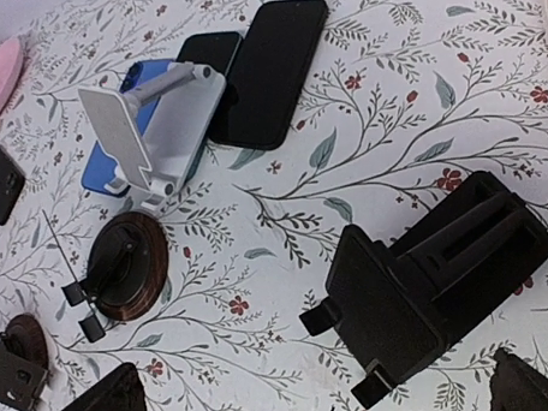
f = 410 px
Taking the spot at <427, 242> as the reference, how far behind it is the spot at <321, 210> in depth? Reply in plain English.
=> 9.1 cm behind.
Between the spot at <534, 171> and the spot at <345, 174>, which is further from where the shot was taken? Reply in plain English.
=> The more distant is the spot at <345, 174>.
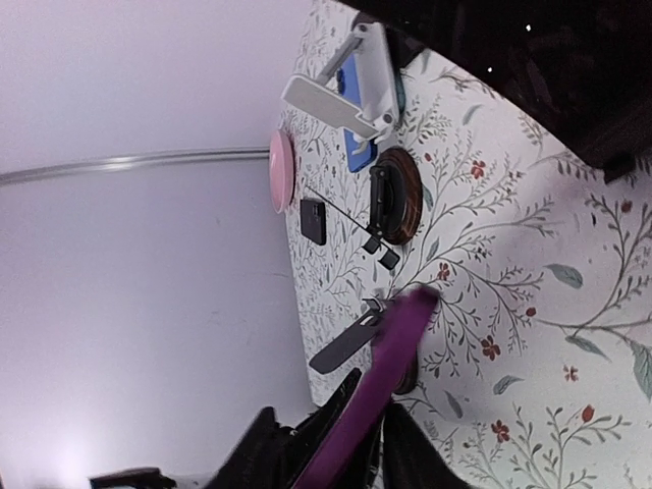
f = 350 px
Between the spot at <185, 84> and the spot at <107, 281>, which is further from where the shot was taken? Reply in plain English.
=> The more distant is the spot at <107, 281>.
